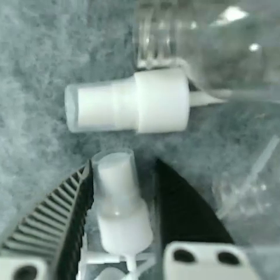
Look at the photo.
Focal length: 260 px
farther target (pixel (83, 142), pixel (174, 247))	Pixel (83, 142).
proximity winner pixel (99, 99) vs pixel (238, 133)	Pixel (99, 99).
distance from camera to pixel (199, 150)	11.1 cm.
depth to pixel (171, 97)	8.3 cm.
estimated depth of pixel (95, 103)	8.4 cm.
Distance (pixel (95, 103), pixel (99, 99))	0.2 cm.
